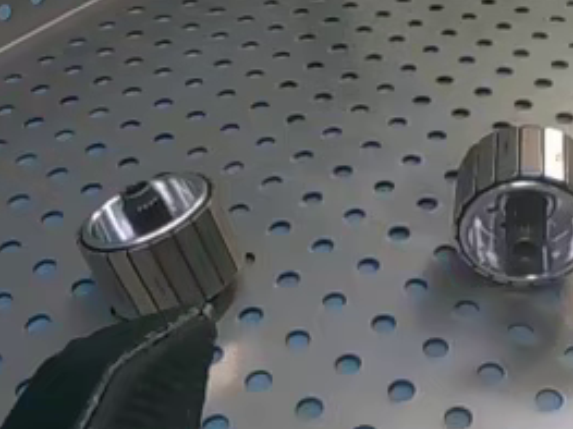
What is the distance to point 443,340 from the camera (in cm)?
20.8

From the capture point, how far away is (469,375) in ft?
0.65

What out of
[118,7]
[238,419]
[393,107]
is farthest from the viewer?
[118,7]

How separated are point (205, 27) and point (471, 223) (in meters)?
0.17

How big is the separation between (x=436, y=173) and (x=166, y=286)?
9.1 cm

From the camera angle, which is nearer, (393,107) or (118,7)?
(393,107)

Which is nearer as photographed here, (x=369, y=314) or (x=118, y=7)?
(x=369, y=314)

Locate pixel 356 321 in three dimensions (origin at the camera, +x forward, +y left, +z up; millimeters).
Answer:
(217, -18, -27)

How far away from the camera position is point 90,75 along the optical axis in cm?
32.5

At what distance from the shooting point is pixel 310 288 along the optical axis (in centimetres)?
22.8

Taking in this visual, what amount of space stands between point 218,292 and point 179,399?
0.13 m

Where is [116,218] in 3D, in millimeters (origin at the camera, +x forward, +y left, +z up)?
(229, 42, -2)

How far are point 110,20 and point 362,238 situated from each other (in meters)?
0.17

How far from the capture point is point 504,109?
0.909ft

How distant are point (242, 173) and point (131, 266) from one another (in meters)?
0.07

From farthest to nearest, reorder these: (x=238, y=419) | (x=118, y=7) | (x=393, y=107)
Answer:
1. (x=118, y=7)
2. (x=393, y=107)
3. (x=238, y=419)

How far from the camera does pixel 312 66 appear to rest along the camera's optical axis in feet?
1.04

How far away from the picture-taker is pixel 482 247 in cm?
21.2

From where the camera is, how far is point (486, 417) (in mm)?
190

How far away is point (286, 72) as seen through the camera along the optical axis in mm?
312

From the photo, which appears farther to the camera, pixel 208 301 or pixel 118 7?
pixel 118 7

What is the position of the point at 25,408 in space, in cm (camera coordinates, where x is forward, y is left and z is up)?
(7.8, 2.3, -1.7)
